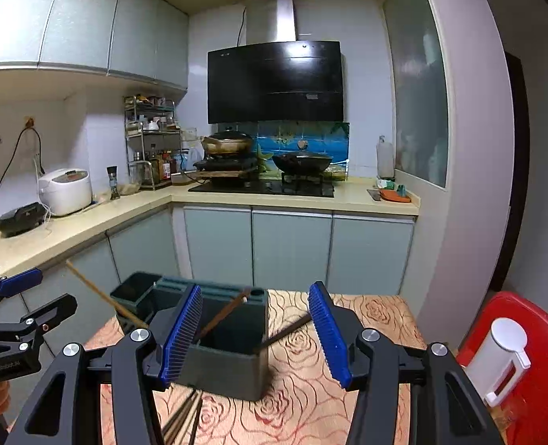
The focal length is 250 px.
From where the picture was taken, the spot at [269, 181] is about 139.2 centimeters away.
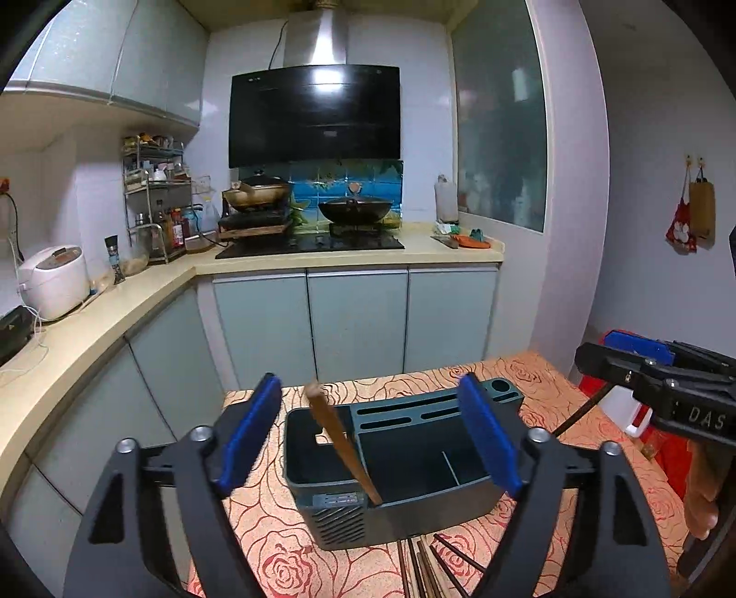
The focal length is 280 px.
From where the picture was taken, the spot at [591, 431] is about 32.9 centimeters away.
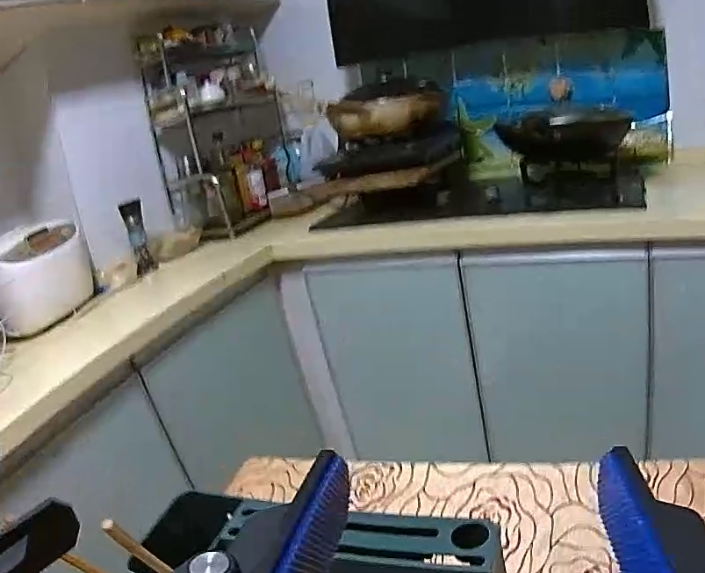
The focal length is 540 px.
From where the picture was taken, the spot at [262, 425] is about 117.9 centimeters away.
